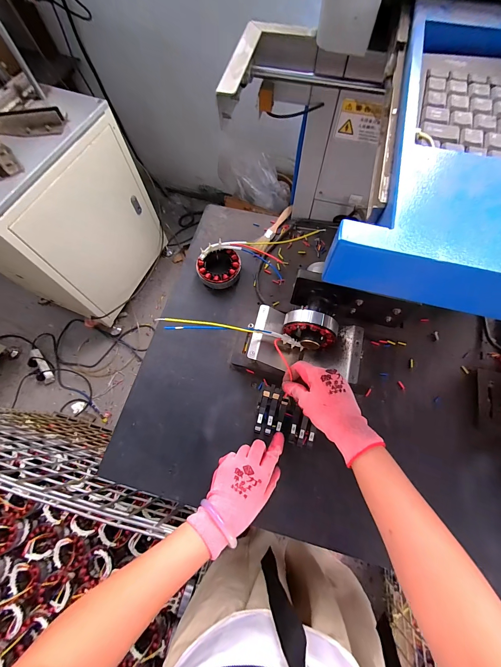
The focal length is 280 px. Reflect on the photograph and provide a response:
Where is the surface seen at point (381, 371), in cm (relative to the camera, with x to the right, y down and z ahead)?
(24.0, 6.9, 51.6)

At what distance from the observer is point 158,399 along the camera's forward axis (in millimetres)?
496

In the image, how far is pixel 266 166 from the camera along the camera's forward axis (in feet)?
3.857

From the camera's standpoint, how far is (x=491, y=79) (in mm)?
251

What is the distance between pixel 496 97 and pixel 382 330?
35.2cm

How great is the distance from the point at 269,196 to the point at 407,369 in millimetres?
1009

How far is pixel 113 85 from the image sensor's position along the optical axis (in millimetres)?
1341

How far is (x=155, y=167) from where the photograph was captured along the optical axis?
1633 millimetres

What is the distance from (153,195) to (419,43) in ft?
4.773

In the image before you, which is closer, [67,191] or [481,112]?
[481,112]

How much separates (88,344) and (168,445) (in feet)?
3.670

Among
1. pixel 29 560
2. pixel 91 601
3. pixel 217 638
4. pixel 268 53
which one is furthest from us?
pixel 29 560

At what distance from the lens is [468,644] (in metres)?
0.217

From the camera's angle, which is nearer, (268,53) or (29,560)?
(268,53)

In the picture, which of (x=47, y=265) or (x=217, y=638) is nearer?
(x=217, y=638)

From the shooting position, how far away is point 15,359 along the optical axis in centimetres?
135.9

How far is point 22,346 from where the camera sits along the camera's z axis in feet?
4.478

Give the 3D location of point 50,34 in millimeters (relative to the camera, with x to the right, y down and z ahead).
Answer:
(-797, -1195, 1124)

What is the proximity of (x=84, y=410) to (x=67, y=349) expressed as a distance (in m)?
0.332

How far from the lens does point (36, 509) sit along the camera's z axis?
0.797 m

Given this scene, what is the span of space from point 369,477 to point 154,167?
1.865 metres

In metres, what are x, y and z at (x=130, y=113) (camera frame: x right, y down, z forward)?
(-0.615, -1.129, 1.444)

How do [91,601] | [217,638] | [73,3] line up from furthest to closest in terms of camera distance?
[73,3], [217,638], [91,601]
